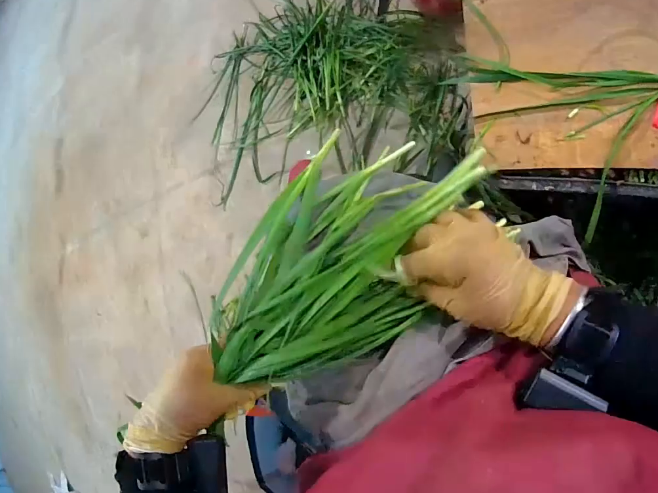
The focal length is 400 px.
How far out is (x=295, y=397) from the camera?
45.8 cm

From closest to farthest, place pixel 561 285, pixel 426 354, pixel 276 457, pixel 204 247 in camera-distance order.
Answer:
pixel 561 285
pixel 426 354
pixel 276 457
pixel 204 247

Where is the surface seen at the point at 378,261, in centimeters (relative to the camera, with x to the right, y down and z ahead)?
(4.1, 1.2, 33.2)

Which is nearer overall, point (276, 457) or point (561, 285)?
point (561, 285)

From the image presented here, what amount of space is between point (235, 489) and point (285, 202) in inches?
46.20

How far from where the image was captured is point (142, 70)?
116.8 cm

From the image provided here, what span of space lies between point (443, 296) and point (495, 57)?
0.378 meters

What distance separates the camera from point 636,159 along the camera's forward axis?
40.3 centimetres

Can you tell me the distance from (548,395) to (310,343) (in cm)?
19.8

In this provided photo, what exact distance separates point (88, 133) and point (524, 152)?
1.441 metres

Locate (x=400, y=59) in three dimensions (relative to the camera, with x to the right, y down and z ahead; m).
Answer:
(0.143, -0.405, 0.795)

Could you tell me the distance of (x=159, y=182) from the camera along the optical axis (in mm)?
1175

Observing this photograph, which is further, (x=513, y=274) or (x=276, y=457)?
(x=276, y=457)

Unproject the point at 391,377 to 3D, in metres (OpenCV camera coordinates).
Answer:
(0.053, 0.112, 0.331)

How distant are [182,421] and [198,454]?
34 millimetres

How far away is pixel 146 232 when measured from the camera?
3.995 feet

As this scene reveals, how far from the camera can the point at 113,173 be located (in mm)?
1248

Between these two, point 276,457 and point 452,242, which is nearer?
point 452,242

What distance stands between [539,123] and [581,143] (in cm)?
6.3

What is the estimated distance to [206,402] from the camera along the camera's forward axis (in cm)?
33.1

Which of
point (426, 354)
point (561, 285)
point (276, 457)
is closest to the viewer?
point (561, 285)

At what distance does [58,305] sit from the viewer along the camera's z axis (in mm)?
1472

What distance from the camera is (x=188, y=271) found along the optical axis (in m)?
1.145
